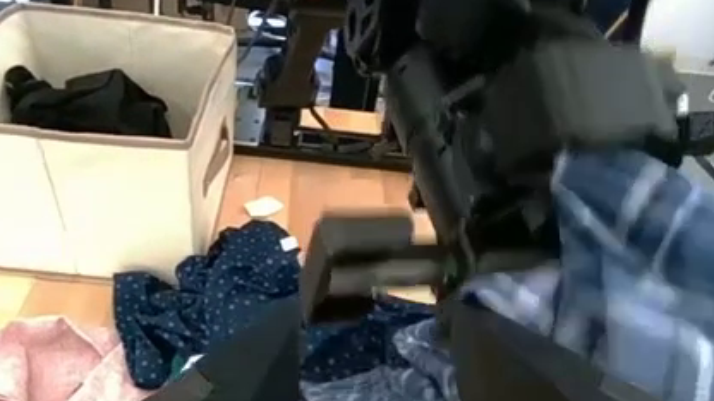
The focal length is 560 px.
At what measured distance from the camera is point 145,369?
508mm

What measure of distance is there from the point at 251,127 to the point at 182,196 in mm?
379

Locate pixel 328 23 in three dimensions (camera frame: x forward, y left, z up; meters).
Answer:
(0.580, 0.031, 0.182)

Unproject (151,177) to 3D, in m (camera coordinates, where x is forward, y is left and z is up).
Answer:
(0.531, 0.201, 0.023)

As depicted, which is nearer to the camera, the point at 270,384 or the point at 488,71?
the point at 270,384

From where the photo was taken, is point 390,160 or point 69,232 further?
point 390,160

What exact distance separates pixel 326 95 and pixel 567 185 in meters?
0.903

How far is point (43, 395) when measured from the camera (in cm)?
50.2

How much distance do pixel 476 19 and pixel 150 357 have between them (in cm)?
44.2

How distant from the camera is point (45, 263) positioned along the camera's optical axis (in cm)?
61.1

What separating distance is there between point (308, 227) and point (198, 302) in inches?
9.84

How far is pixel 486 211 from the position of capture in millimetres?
220

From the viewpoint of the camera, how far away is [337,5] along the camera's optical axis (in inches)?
21.71

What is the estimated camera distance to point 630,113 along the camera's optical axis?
0.188m

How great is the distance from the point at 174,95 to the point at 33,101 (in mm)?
229

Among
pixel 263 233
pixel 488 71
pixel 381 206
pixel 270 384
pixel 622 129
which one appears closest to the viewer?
pixel 270 384

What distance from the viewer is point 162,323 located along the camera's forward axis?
1.773 feet

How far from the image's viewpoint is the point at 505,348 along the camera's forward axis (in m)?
0.080

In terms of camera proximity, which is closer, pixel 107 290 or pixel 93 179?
pixel 93 179

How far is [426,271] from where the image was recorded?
0.715 feet

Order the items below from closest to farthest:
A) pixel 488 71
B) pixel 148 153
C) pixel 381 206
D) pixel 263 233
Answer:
1. pixel 488 71
2. pixel 148 153
3. pixel 263 233
4. pixel 381 206

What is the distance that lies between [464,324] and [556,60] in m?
0.127

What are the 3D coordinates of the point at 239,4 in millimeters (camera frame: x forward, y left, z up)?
(1080, 230, 379)
